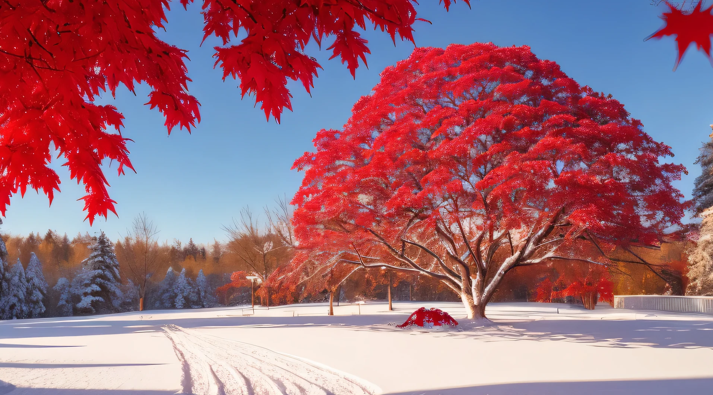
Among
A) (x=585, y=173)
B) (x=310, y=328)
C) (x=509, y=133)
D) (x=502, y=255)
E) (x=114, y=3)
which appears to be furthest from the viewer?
(x=502, y=255)

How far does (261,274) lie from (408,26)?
23.7m

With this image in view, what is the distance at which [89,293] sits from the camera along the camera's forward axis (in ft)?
93.1

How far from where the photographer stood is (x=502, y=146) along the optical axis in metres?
9.37

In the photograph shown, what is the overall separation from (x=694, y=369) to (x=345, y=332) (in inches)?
285

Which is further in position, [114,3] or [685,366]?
[685,366]

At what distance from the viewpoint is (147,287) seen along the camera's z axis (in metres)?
33.1

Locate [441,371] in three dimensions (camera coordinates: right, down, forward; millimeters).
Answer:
(1143, 2334, 5485)

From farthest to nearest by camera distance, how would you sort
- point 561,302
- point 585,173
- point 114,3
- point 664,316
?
point 561,302, point 664,316, point 585,173, point 114,3

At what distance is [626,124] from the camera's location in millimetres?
10084

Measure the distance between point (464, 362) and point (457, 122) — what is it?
5.65 m

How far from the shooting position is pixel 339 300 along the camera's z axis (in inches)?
1107

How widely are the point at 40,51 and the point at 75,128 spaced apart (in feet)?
1.45

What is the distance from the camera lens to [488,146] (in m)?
10.5

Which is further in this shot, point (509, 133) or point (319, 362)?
point (509, 133)

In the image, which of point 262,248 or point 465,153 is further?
point 262,248

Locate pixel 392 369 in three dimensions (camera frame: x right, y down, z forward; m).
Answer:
(0.51, 2.38, 5.68)

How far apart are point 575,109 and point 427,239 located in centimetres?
545

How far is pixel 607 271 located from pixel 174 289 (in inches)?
1194

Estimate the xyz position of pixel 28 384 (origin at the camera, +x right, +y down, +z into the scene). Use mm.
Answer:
(-4092, 2333, 5214)

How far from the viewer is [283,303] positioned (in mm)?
30923

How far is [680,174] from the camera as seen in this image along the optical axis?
952 centimetres

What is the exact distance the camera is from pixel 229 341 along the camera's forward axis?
372 inches
